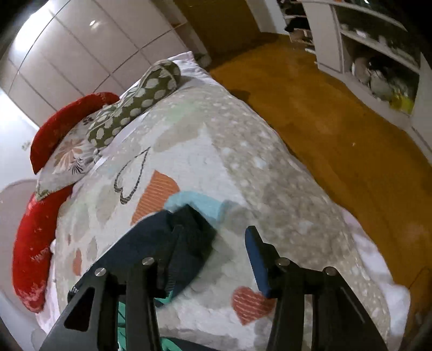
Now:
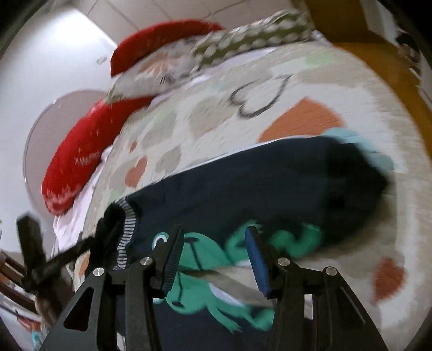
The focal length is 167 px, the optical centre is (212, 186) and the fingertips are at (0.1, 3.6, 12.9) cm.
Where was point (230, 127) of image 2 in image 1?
[118, 213]
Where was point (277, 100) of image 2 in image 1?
[139, 180]
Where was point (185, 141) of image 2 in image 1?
[97, 230]
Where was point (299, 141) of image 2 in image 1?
[150, 218]
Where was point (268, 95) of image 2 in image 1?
[135, 177]
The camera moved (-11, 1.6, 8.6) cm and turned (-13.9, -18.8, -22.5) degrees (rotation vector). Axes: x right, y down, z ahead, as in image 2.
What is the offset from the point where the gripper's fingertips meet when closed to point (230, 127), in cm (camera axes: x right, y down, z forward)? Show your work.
Match in image 1: (118, 213)
Lens distortion: too large to triangulate
Depth by eye ≈ 25.3 cm
Right of the camera ≈ 2.8 cm
Down from the camera ≈ -9.4 cm
From the fingertips = (right, down, depth) - fingertips = (2.8, -9.4, 25.3) - (0.1, 3.6, 12.9) = (2.7, -13.0, 12.4) cm
Between the fingers? no
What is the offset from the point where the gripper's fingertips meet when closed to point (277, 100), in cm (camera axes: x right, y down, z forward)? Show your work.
Match in image 1: (139, 180)
Lens distortion: too large to triangulate
Depth by eye ≈ 21.6 cm
Right of the camera ≈ 9.8 cm
Down from the camera ≈ -13.1 cm
From the fingertips = (right, down, depth) - fingertips = (9.8, -13.1, 21.6) - (0.1, 3.6, 12.9) = (9.7, -16.7, 8.7) cm
Between the fingers? no
